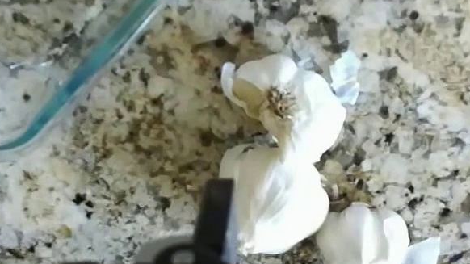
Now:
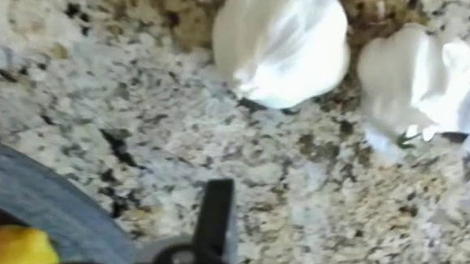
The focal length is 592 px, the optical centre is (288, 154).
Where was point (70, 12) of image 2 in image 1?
[77, 200]
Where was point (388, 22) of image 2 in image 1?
[341, 200]
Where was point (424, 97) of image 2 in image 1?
[371, 262]
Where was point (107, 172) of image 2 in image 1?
out of view
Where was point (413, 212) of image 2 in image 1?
out of view
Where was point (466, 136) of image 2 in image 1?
out of view
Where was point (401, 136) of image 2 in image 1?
out of view
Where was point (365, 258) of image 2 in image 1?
out of view
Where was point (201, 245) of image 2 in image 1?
on the gripper
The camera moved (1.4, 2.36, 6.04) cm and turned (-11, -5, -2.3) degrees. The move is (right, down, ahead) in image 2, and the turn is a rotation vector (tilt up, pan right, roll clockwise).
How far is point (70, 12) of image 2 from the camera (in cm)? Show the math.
Same point in image 1: (77, 200)
Lens distortion: small
With the camera's turn undone = (77, 200) rotated by (11, 5, 2.3) degrees = (134, 79)
Shift in y = 79 - 12 = 67 px
Pixels from centre = 79 - 154 = -75 px
Depth = (focal length * move down - pixels from centre * move ahead) / shift = (592 * 2.36 - (-75) * 6.04) / 67 = (1397.12 - (-453)) / 67 = 1850.12 / 67 = 27.6 cm
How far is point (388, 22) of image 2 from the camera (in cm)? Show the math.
Same point in image 1: (341, 200)
Lens distortion: small
With the camera's turn undone = (341, 200) rotated by (11, 5, 2.3) degrees = (394, 89)
Shift in y = 89 - 22 = 67 px
Pixels from centre = 89 - 154 = -65 px
Depth = (focal length * move down - pixels from centre * move ahead) / shift = (592 * 2.36 - (-65) * 6.04) / 67 = (1397.12 - (-392.6)) / 67 = 1789.72 / 67 = 26.7 cm
